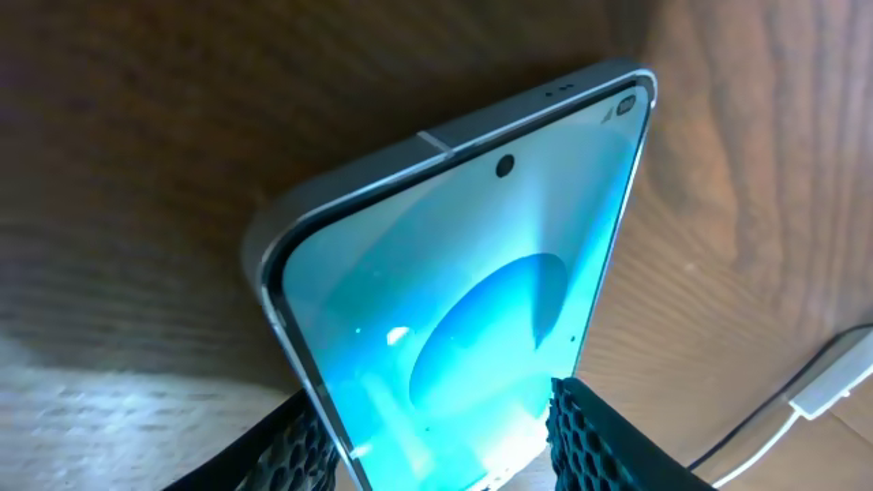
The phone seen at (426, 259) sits 1.7 in from the gripper's fingertips.
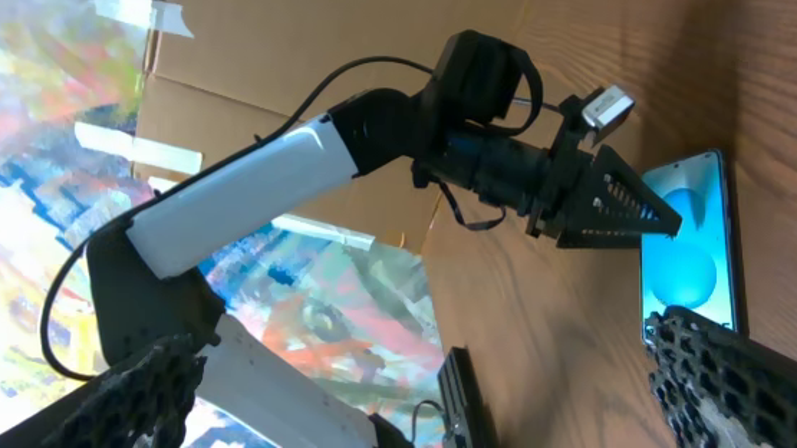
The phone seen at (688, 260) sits 12.6 in from the gripper's fingertips.
